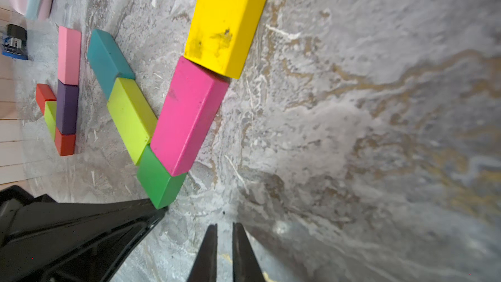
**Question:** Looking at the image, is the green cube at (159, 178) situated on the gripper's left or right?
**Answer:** left

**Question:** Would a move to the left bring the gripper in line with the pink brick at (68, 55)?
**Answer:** Yes

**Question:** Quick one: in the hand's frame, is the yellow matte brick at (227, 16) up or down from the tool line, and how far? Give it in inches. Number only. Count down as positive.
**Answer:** -3.6

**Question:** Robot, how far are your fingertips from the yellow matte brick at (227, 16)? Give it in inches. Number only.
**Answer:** 3.9

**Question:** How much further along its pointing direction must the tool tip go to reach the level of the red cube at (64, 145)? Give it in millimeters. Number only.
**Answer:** 151

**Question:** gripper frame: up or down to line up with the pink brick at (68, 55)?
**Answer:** up

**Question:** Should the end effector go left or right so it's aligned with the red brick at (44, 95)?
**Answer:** left

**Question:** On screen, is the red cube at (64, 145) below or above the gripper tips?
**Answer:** Above

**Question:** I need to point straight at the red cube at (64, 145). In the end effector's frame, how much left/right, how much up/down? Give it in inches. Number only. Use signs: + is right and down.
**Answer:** [-8.7, 1.7]

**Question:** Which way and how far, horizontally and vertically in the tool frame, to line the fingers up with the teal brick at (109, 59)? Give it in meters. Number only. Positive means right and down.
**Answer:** [-0.098, -0.067]

